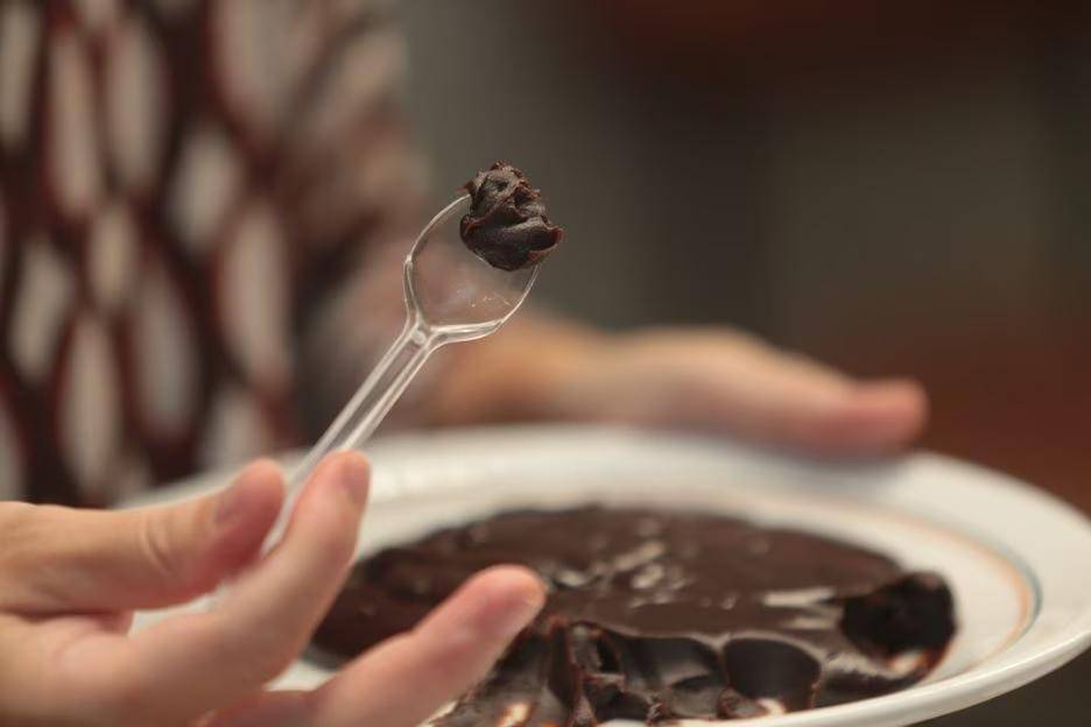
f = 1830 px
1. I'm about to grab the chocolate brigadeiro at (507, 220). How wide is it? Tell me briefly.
Just about 21 millimetres.
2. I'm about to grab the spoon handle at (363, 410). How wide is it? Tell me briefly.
Just about 7 millimetres.
